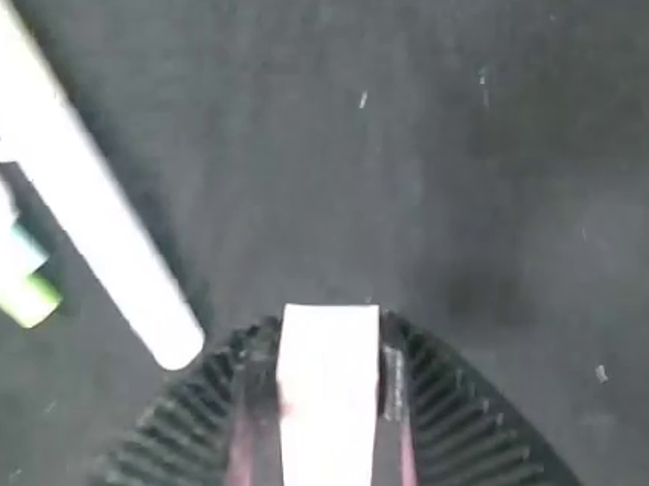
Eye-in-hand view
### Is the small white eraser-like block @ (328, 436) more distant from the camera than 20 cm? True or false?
False

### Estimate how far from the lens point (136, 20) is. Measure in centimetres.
14.2 cm

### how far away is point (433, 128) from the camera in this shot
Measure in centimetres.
14.6 cm

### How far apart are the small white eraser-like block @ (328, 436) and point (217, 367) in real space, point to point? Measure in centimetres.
2.6 cm

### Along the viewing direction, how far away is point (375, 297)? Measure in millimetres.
175 mm

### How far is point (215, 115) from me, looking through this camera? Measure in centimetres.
15.2 cm

